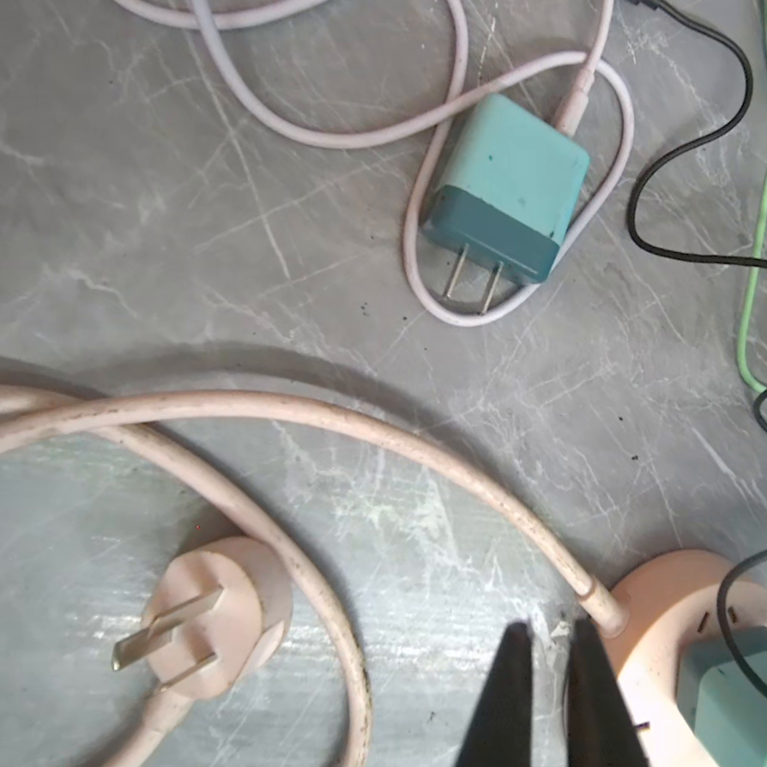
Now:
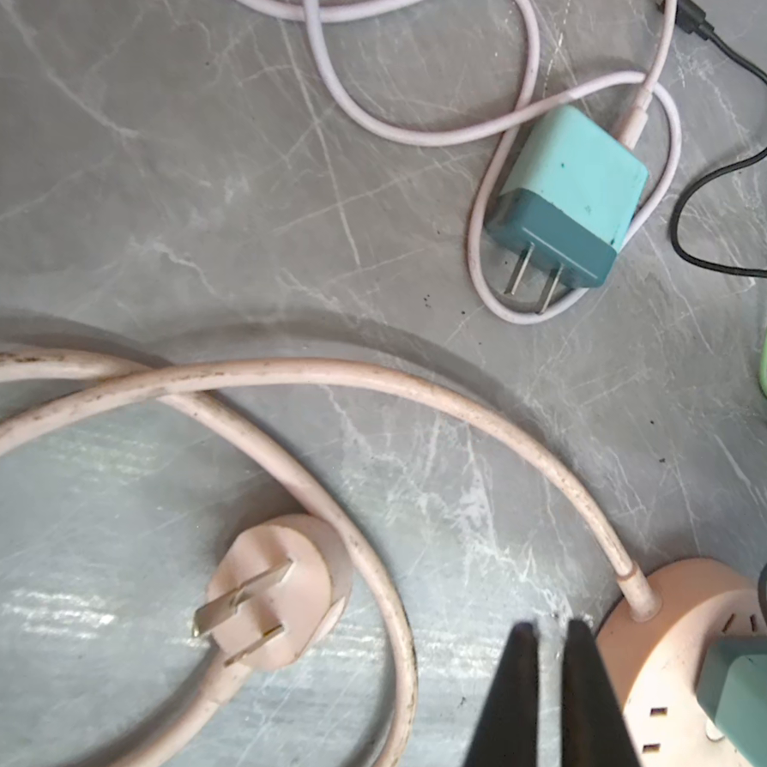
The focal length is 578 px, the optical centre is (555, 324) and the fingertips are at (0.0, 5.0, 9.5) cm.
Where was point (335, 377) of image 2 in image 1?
[239, 408]
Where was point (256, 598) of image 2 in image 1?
[188, 626]
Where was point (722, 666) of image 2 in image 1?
[695, 677]
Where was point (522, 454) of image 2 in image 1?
[454, 479]
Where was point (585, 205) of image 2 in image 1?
[519, 198]
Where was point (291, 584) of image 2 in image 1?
[222, 611]
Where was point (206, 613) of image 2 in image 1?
[131, 645]
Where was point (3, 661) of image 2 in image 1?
out of view
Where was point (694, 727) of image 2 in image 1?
[682, 736]
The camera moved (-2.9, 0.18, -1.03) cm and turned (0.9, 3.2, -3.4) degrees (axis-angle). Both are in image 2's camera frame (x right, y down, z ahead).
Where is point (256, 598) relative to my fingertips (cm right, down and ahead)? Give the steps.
Same point in image 1: (188, 626)
Lens distortion: small
Without the rotation = (188, 626) rotated by (-0.9, -3.2, 3.4) degrees = (119, 625)
Shift in x = 119 - 256 = -137 px
Pixels from centre = 119 - 555 = -436 px
Depth = (focal length * move right - pixels from centre * move ahead) / shift = (578 * (-2.9) - (-436) * (-1.03)) / (-137) = (-1676.2 - 449.08) / (-137) = -2125.28 / (-137) = 15.5 cm
Right of the camera ≈ -8.0 cm
Down from the camera ≈ 6.9 cm
Offset = (right, down, depth) - fingertips = (-8.0, 6.9, 15.5) - (0.0, 5.0, 9.5) = (-8.0, 1.9, 6.0) cm
Between the fingers? no
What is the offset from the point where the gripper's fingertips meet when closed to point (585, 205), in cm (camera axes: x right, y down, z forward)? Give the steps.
Same point in image 1: (519, 198)
Lens distortion: small
Without the rotation = (519, 198) rotated by (-0.9, -3.2, 3.4) degrees = (494, 204)
Shift in x = 494 - 585 = -91 px
Pixels from centre = 494 - 555 = -61 px
Depth = (focal length * move right - pixels from centre * move ahead) / shift = (578 * (-2.9) - (-61) * (-1.03)) / (-91) = (-1676.2 - 62.83) / (-91) = -1739.03 / (-91) = 19.1 cm
Right of the camera ≈ 1.0 cm
Down from the camera ≈ -3.7 cm
Offset = (right, down, depth) - fingertips = (1.0, -3.7, 19.1) - (0.0, 5.0, 9.5) = (1.0, -8.7, 9.6) cm
Between the fingers? no
